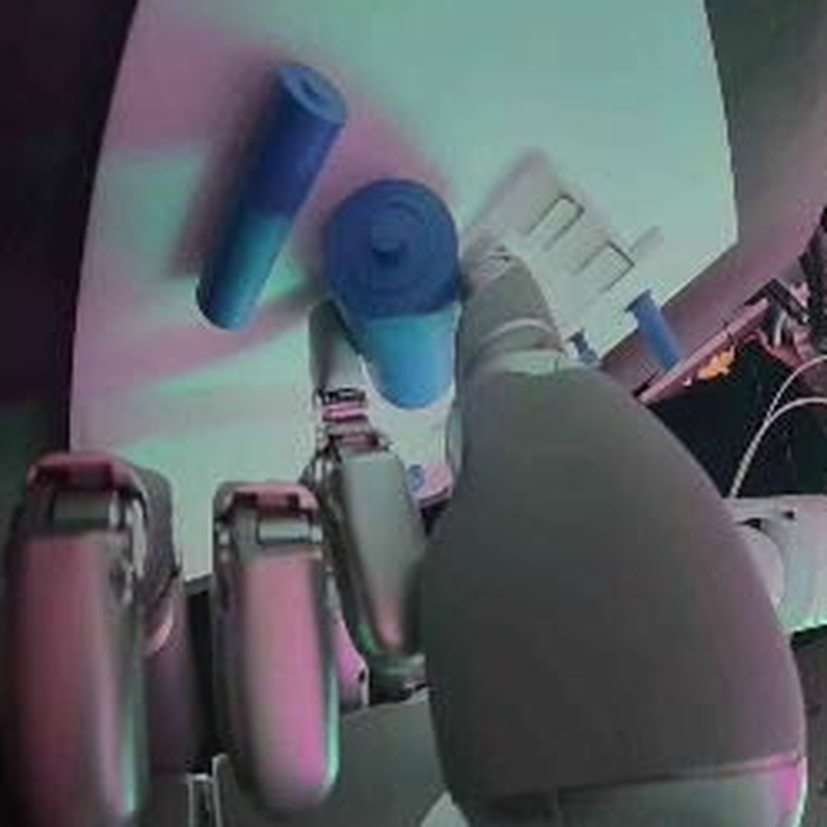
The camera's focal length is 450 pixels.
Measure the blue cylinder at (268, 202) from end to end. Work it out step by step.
Real size ≈ 4.7 cm
Endpoints: (219, 323), (320, 77)
Apparent size = √((320 − 219)² + (323 − 77)²) = 266 px
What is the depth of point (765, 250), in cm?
40.1
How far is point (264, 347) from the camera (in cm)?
13.6
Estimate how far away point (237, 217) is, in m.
0.078
